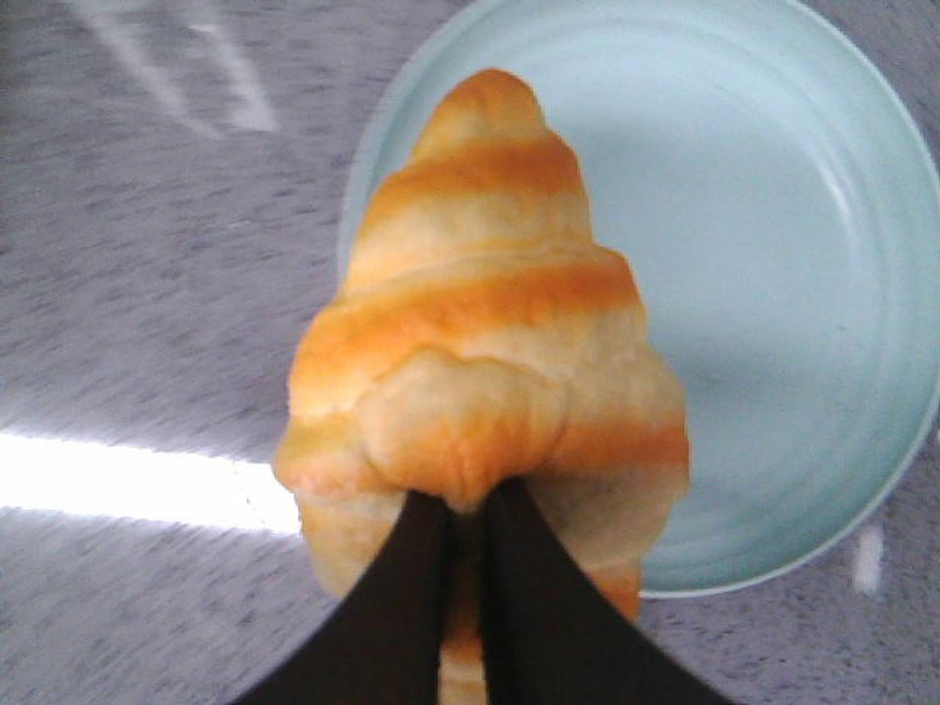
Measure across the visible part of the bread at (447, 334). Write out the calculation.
Real span: about 6.0 cm
Edge pixels: (313, 324), (653, 350)
Span in pixels = sqrt((653 - 313)^2 + (350 - 324)^2) = 341 px
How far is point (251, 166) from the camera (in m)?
0.240
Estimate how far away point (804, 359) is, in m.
0.262
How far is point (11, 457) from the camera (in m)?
0.228
